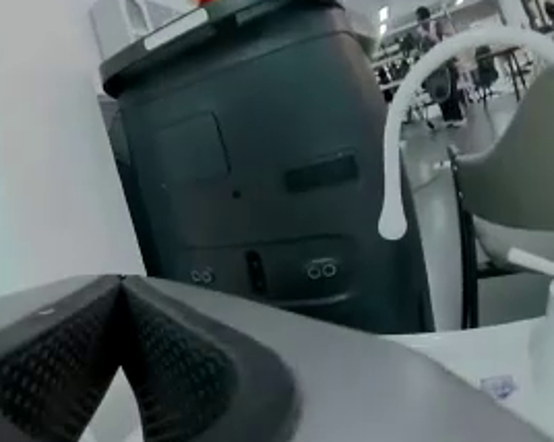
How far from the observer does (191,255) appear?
2.186 ft

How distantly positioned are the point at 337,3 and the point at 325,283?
49.4 cm

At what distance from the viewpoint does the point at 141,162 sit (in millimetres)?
624

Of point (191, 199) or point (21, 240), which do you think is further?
point (191, 199)

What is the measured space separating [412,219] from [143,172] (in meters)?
0.534

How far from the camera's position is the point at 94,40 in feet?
4.876

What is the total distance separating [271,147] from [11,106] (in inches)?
18.31

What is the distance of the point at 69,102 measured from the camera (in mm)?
465

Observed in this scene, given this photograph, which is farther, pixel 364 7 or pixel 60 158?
pixel 364 7

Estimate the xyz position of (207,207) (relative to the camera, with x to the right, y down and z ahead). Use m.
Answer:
(-0.131, -0.023, 0.617)

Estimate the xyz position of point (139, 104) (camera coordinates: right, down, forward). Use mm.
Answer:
(-273, -237, 575)

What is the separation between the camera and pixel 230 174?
0.582m

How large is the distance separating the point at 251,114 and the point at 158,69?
0.211m

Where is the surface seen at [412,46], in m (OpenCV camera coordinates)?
(2.385, -2.563, 4.858)

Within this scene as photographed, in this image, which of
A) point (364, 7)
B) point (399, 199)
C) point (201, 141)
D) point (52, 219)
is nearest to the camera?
point (399, 199)

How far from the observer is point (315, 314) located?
64.6cm

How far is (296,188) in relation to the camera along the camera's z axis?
1.872 feet

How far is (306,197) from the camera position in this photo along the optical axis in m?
0.573

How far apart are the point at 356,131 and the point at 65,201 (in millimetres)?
517

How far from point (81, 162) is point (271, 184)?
0.355 meters

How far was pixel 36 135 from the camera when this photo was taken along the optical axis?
412 mm

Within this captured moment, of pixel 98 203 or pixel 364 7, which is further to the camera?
pixel 364 7

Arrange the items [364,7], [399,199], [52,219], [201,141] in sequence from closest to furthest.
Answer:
[399,199], [52,219], [201,141], [364,7]
